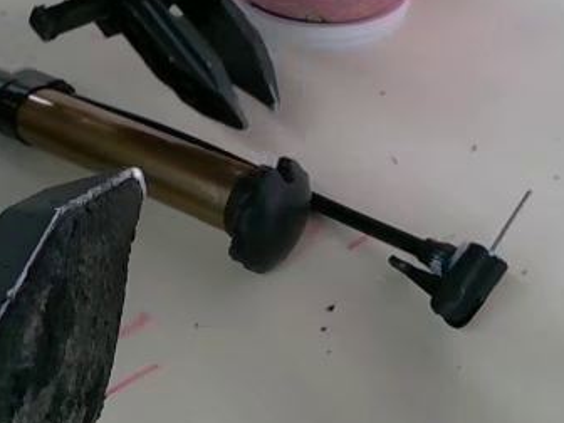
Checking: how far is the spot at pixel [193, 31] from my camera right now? 0.269 m.
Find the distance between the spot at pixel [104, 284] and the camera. 0.088 m.
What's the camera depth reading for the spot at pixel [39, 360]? 0.068 m.
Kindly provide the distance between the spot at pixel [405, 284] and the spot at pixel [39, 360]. 0.203 m.
